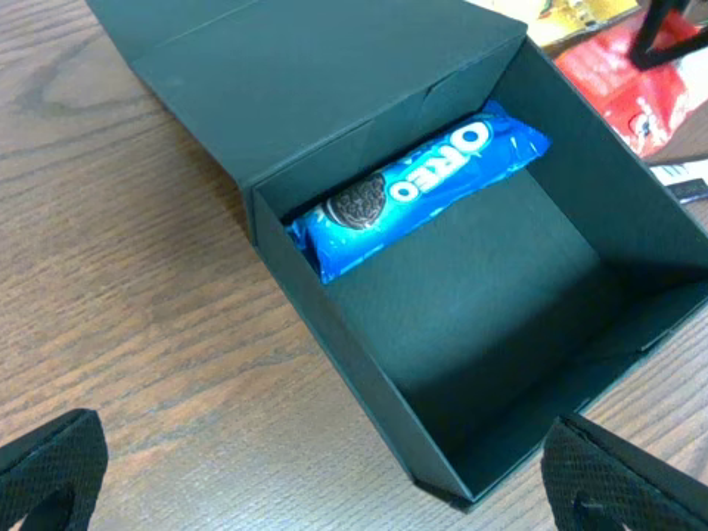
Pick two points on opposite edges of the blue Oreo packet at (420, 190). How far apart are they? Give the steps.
Physical size ≈ 4.0 cm
Endpoints: (401, 159), (435, 215)
Apparent size = √((435 − 401)² + (215 − 159)²) = 66 px
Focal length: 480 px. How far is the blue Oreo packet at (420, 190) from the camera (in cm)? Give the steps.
Depth = focal length × physical size ÷ apparent size = 480 × 4.0 ÷ 66 = 29.1 cm
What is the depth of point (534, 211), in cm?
33.8
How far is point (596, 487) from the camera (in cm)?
7.8
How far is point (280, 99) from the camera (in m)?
0.28
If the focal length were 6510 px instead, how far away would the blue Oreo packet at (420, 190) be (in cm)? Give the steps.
Depth = focal length × physical size ÷ apparent size = 6510 × 4.0 ÷ 66 = 394.5 cm
